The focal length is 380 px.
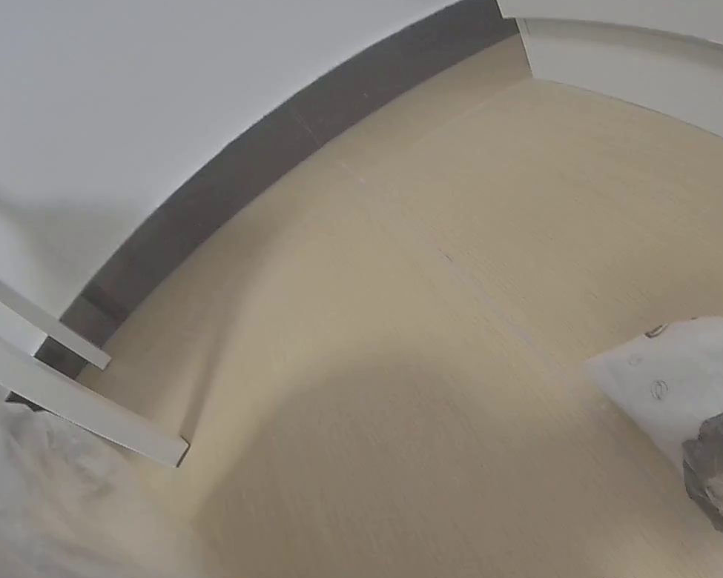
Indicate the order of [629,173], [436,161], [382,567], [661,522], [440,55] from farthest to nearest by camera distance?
[440,55] > [436,161] > [629,173] > [382,567] > [661,522]

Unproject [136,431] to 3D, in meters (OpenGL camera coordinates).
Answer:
(-0.198, -0.110, -0.294)

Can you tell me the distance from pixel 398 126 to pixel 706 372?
0.519m

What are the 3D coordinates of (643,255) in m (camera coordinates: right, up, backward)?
(0.181, 0.032, -0.217)

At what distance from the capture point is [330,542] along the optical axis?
0.197m

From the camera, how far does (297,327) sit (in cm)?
35.0

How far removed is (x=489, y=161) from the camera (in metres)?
0.374

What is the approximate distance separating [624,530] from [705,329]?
0.320 feet

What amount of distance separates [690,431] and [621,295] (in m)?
0.119

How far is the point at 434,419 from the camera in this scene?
0.715 ft

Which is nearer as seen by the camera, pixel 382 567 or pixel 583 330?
pixel 382 567

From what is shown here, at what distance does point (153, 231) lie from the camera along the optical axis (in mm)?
613

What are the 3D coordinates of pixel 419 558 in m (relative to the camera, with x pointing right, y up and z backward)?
(0.028, -0.138, -0.165)

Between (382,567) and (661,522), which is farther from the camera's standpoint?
(382,567)

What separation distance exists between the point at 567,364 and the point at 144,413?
1.462 feet

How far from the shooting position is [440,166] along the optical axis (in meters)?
0.411

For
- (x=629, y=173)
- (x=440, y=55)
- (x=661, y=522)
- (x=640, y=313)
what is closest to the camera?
(x=661, y=522)

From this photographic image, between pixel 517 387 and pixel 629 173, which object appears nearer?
pixel 517 387

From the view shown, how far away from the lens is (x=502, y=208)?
0.315 meters

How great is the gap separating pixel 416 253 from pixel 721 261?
0.229 meters

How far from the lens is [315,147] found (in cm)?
64.2

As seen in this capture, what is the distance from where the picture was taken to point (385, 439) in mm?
226

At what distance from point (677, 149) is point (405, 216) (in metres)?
0.252
